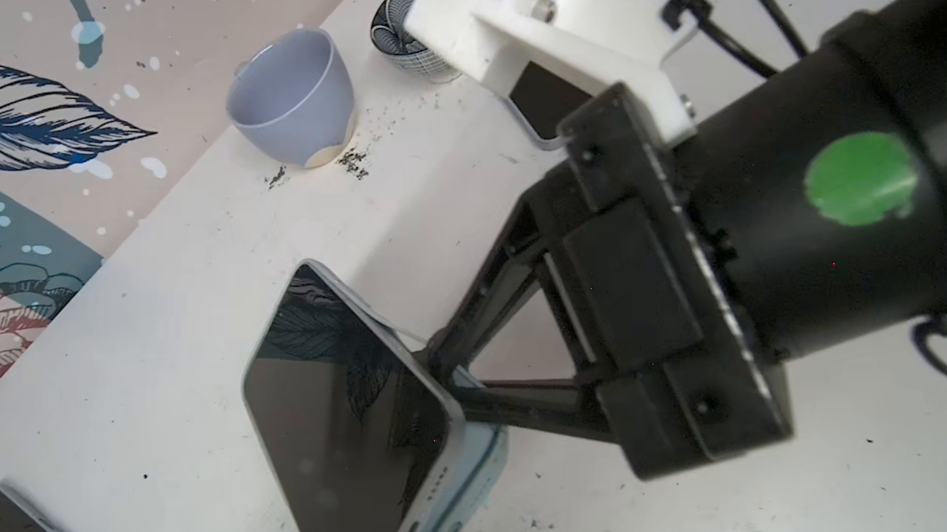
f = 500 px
**distance camera the cup at column 306, row 65
Tell me briefly.**
Maybe 19.3 inches.

**Before the grasp: does the cup at column 306, row 65 fit within a 5.5 inches grip aperture? (Y/N)**
Y.

